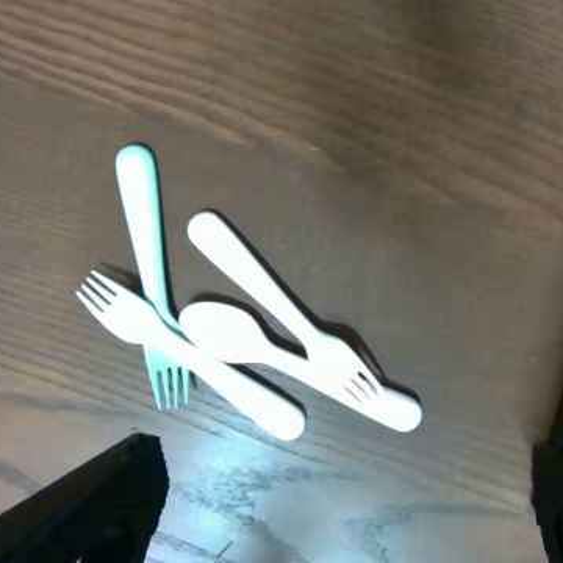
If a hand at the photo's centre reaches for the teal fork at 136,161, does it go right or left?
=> Left
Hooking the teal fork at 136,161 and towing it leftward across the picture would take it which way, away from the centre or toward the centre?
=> Away from the centre
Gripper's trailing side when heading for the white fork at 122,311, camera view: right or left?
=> Right
